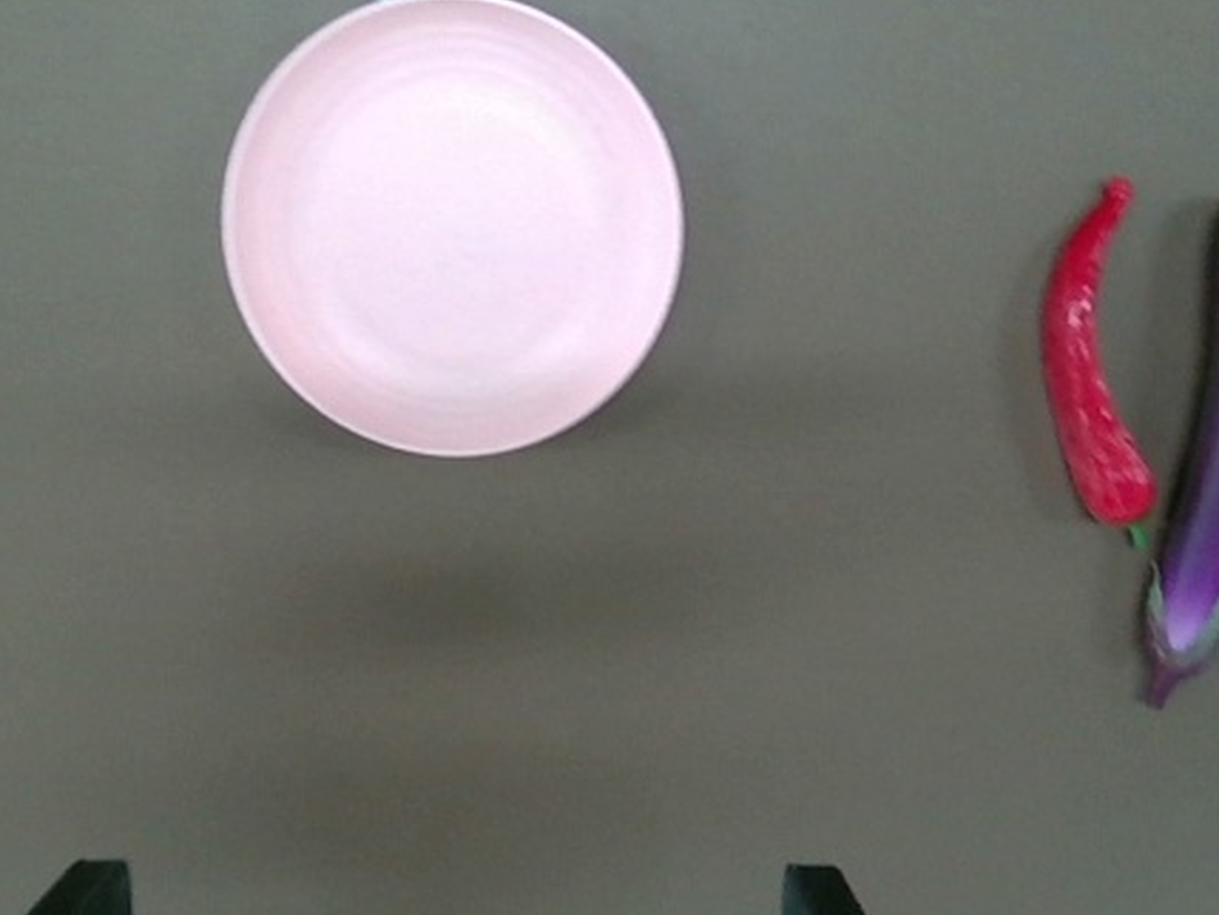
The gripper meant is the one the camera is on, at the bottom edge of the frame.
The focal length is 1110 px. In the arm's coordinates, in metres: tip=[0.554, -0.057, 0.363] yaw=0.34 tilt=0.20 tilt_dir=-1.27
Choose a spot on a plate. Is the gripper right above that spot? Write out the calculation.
Plate: at (453, 211)
Where the gripper would land: (510, 388)
Offset right in the image ≈ -0.024 m
Offset up in the image ≈ 0.080 m
Image right, in the arm's axes = (cos(yaw), sin(yaw)) = (cos(0.34), sin(0.34)) = (0.943, 0.333)
Image up, in the arm's axes = (-sin(yaw), cos(yaw)) = (-0.333, 0.943)
Move = offset right * image right + offset up * image up = -0.024 * (0.943, 0.333) + 0.080 * (-0.333, 0.943) = (-0.049, 0.067) m
Goal = tip + move = (0.554, -0.057) + (-0.049, 0.067) = (0.505, 0.010) m
Distance to move = sqrt((-0.049)^2 + 0.067^2) = 0.083 m
Lined up (within 0.02 m)? 0.083 >= 0.02, so no
